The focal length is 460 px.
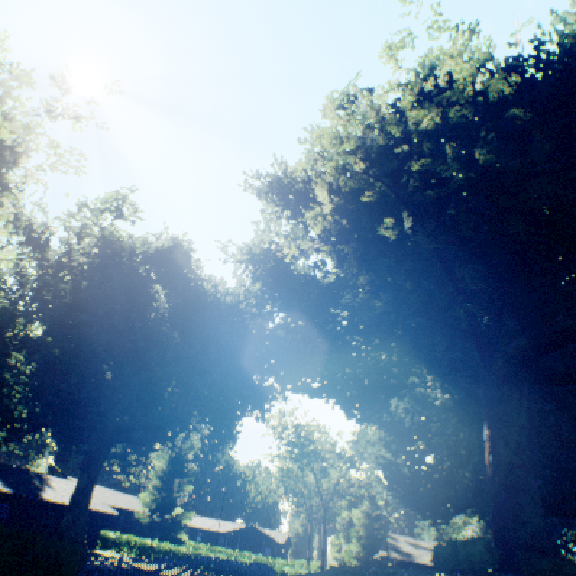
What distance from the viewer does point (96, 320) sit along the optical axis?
35.8 m

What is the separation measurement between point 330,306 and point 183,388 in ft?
51.4

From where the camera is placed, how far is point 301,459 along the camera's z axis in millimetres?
54746

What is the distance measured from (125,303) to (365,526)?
50680mm

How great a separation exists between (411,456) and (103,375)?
25.7 meters

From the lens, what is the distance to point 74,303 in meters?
35.5

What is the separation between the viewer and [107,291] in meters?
35.7

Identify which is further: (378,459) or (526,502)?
(378,459)

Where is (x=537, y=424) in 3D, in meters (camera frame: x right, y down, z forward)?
(18.05, 10.13, 36.10)

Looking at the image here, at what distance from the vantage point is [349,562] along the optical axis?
6562 centimetres

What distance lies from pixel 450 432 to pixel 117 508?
43.7 m

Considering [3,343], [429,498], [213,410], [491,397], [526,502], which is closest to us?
[491,397]

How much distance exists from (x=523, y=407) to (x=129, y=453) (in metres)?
33.1

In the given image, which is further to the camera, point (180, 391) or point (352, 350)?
point (180, 391)

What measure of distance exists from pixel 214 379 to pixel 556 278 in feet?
83.5

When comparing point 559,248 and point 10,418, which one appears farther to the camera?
point 10,418

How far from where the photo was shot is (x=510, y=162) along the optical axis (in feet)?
63.2

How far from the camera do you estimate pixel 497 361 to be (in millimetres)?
27949

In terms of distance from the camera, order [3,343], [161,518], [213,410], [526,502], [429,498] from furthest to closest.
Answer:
[161,518], [213,410], [429,498], [3,343], [526,502]

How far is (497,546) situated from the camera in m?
19.8

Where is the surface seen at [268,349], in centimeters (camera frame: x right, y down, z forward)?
(-148, 414, 3075)

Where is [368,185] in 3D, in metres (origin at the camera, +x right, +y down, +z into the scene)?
(4.47, -5.88, 27.62)

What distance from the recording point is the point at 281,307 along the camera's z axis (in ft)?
108
